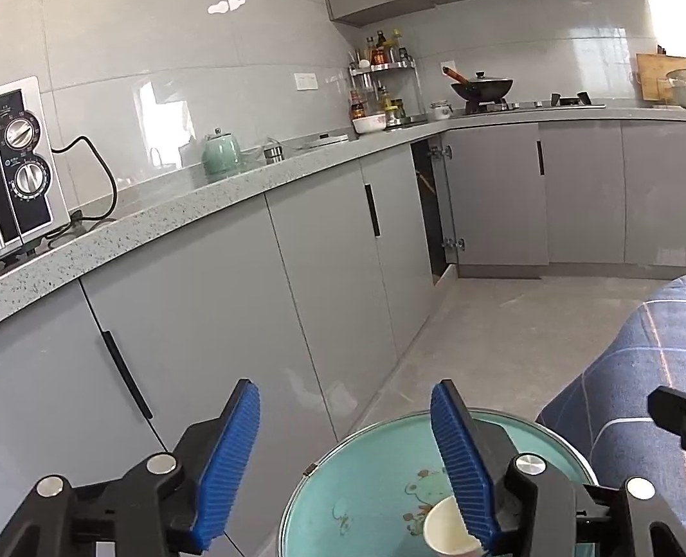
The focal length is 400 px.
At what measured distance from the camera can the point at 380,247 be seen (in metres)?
1.157

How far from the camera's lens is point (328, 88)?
191.0 centimetres

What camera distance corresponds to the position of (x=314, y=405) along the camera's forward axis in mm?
889

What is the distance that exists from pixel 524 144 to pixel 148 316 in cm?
160.4

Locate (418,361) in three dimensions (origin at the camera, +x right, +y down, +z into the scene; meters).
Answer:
(0.269, 0.296, 1.383)

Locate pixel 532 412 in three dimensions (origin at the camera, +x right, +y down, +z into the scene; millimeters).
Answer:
(552, 386, 1017)

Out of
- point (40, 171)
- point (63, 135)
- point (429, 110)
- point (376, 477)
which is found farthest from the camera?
point (429, 110)

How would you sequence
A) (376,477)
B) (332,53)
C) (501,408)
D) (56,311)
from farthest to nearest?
(332,53) → (501,408) → (56,311) → (376,477)

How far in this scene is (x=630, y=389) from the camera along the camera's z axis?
0.246 m

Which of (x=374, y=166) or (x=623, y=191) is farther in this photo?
(x=623, y=191)

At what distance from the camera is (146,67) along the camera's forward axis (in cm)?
105.0

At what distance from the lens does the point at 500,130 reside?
1.561 meters

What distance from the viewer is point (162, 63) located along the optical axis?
1097 millimetres

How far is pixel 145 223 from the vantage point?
49.7 cm

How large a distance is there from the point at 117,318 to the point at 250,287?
10.65 inches

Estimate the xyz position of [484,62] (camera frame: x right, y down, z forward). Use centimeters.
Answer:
(79.7, -122.9, 190.9)

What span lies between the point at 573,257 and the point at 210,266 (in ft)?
5.377

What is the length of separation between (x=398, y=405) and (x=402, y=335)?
0.243 m

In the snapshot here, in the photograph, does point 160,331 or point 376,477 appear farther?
point 160,331

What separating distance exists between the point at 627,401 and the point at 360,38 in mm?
2500

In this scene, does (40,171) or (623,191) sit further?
(623,191)

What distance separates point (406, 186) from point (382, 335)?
509 millimetres

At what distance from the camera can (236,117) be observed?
1.407m
